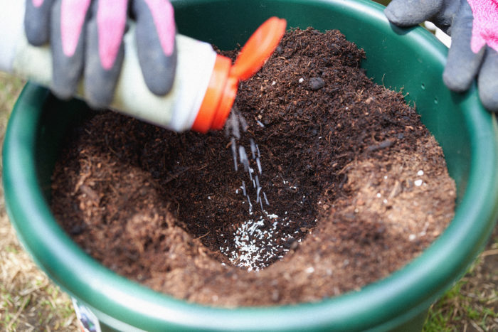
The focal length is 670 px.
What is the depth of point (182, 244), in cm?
45.3
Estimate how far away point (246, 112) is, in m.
0.560
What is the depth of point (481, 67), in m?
0.476
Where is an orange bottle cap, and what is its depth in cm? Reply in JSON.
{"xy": [236, 73], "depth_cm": 46.5}
